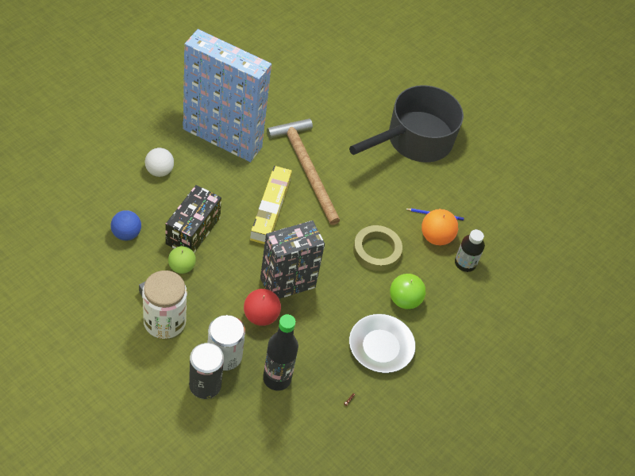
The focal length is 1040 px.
(1) Tell me the distance between the camera and point (395, 209).
Solution: 2.46 m
(2) Compare the depth of point (630, 83) and point (215, 53); which is closer to the camera?
Solution: point (215, 53)
(3) Next, the distance between the hammer at (305, 163) and the can at (228, 339).
Solution: 0.57 m
(4) distance camera the ball at (159, 162)
Solution: 2.39 m
(5) Tell me which of the hammer at (305, 163) and the can at (228, 339) is more distant from the lens.
Solution: the hammer
(6) From point (215, 53), how far is the ball at (159, 162)?
Solution: 0.29 m
(7) how about point (160, 332), is it farther than 1.3 m from the camera
(Y/N)
Solution: Y
